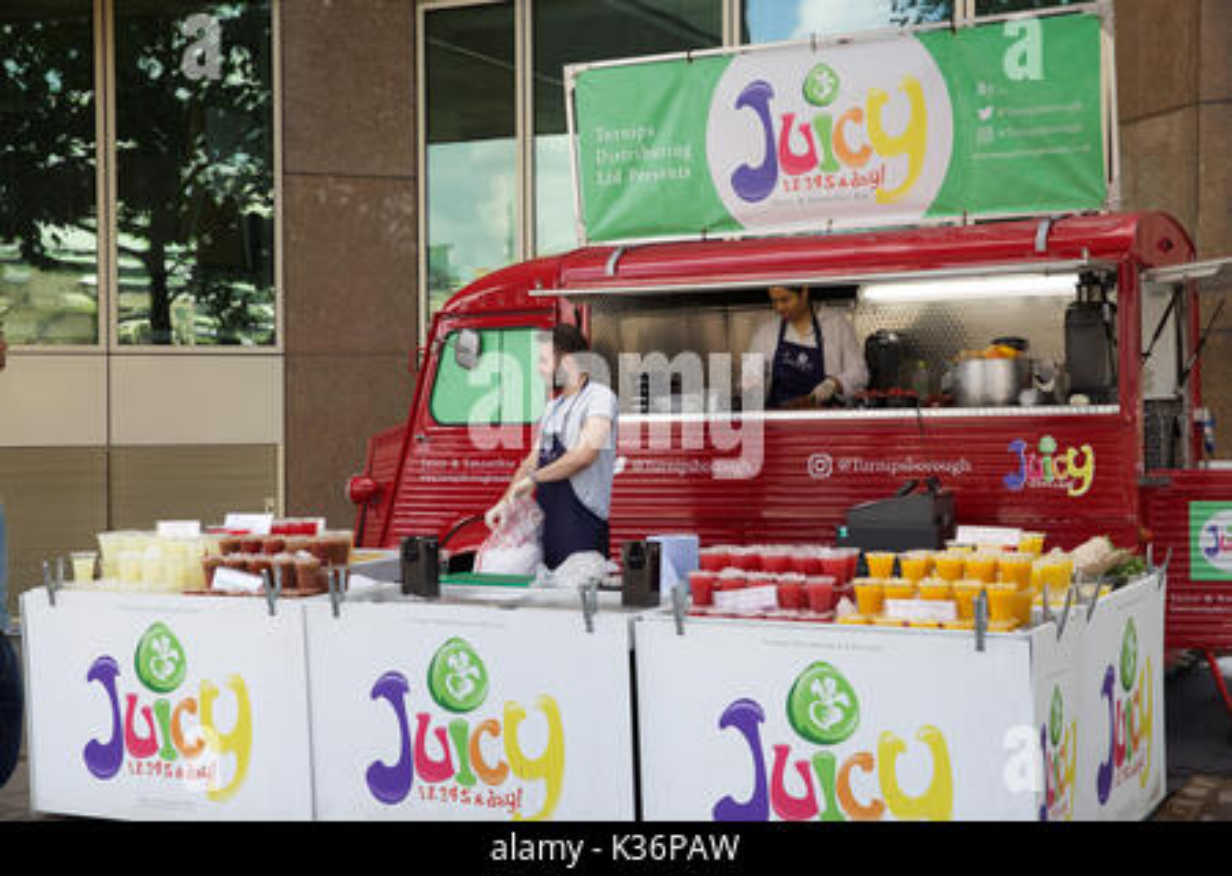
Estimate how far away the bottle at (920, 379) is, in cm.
750.4
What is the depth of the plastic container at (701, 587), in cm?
427.7
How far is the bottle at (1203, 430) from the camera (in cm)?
793.4
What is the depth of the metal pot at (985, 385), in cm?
702.0
